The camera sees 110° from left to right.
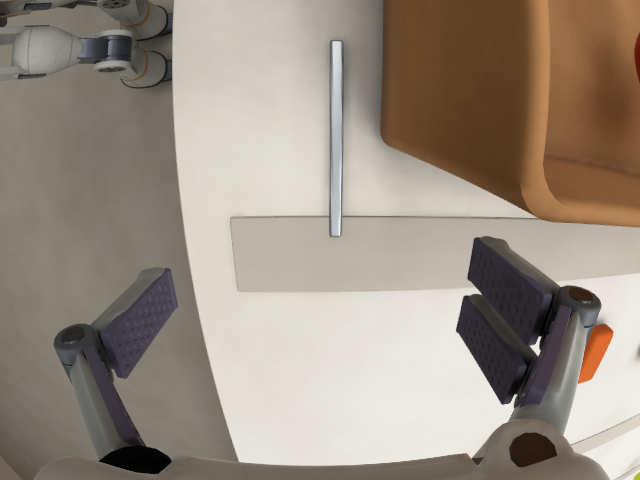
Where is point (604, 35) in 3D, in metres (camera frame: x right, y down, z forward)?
(0.319, -0.230, 0.224)

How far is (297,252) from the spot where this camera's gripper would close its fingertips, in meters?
0.190

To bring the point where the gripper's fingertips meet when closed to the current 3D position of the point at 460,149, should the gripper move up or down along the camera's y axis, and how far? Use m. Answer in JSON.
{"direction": "up", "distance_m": 0.054}

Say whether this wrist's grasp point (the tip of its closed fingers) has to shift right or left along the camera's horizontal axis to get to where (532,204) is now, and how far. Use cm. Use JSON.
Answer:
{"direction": "right", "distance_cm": 6.0}

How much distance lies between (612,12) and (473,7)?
0.358 meters

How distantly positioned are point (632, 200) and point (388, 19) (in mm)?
216

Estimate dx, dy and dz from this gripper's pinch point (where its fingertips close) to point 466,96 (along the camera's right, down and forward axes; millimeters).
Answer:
(54, -72, -22)

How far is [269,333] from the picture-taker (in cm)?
35.6

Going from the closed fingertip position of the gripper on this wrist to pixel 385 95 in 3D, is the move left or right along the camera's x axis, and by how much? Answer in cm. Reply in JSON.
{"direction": "right", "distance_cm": 5.3}

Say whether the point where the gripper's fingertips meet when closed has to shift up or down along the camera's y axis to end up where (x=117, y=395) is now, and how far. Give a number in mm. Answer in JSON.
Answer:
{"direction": "down", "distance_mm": 20}

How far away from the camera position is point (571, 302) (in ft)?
0.231

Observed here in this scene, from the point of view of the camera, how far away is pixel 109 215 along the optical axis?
3.633 ft

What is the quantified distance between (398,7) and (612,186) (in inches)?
6.96

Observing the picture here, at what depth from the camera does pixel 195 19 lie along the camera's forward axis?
24.0 centimetres

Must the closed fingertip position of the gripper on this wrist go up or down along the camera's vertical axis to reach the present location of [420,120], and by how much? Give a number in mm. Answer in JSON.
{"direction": "up", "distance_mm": 83}

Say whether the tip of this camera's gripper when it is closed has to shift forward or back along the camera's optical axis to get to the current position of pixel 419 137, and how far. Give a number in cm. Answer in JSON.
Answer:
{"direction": "forward", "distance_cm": 3.8}

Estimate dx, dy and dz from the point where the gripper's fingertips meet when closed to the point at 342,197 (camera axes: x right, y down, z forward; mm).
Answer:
(20, -58, 170)

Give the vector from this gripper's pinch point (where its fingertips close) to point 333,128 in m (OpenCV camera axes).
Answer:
(0.012, -0.115, 0.145)

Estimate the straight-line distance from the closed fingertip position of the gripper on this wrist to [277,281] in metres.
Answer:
0.206

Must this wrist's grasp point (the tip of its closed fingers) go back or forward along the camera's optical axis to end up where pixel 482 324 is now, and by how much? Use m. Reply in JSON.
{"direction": "back", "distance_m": 0.017}
